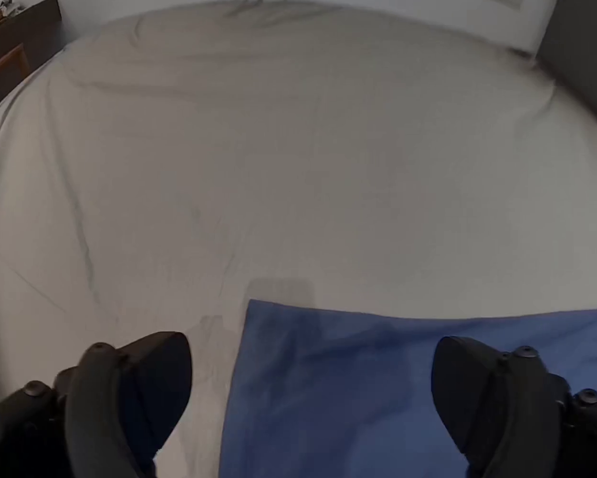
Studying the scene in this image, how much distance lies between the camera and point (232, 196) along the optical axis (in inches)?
9.35

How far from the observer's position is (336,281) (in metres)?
0.198

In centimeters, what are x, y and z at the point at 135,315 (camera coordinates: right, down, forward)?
(-12.2, 6.0, 17.8)

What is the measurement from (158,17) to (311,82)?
2.601 feet

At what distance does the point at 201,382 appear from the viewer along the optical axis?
15.7cm

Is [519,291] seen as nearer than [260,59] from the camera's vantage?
Yes

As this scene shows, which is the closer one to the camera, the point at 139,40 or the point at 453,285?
the point at 453,285

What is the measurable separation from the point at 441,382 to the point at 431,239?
156 millimetres

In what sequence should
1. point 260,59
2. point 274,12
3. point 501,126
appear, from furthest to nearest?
point 274,12
point 260,59
point 501,126

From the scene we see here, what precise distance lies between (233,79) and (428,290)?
0.380 meters

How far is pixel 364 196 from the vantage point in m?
0.242

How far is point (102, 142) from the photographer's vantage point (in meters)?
0.279

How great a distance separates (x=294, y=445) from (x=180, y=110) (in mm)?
375

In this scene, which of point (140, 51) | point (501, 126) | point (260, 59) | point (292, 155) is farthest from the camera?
point (140, 51)

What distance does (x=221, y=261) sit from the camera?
0.204m

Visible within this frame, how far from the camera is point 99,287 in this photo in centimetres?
18.6

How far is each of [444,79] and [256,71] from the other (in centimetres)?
34.9

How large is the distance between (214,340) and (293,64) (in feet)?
1.383

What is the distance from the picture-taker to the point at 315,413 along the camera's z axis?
150 mm

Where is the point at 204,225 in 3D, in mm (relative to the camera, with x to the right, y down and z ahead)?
(-79, -11, 221)

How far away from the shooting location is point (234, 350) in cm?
17.0

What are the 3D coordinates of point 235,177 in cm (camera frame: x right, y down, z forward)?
(-6.1, -5.8, 25.0)

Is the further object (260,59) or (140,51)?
(140,51)
